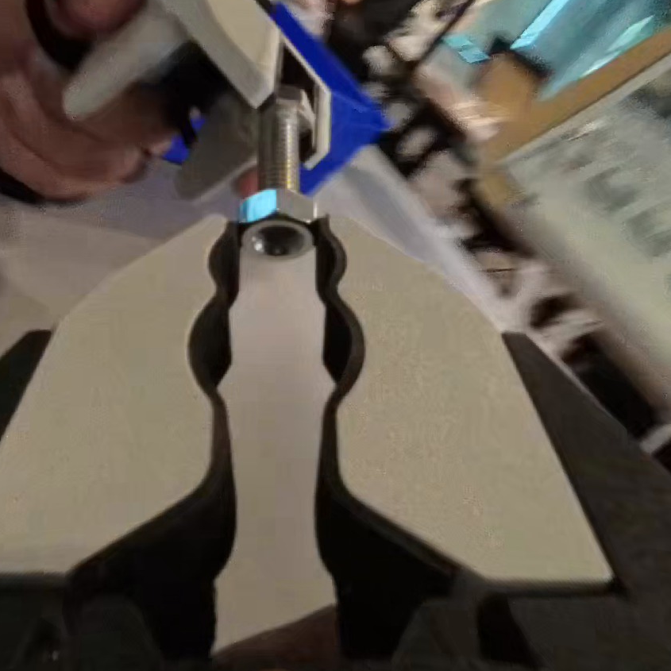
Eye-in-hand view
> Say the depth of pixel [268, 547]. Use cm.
26.6
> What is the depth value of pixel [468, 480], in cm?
7.6
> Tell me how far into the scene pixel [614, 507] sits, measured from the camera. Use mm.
75
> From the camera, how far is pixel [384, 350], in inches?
3.6
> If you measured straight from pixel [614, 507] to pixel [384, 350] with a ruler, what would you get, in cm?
3.4
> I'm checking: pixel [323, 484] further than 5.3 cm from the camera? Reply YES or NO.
YES
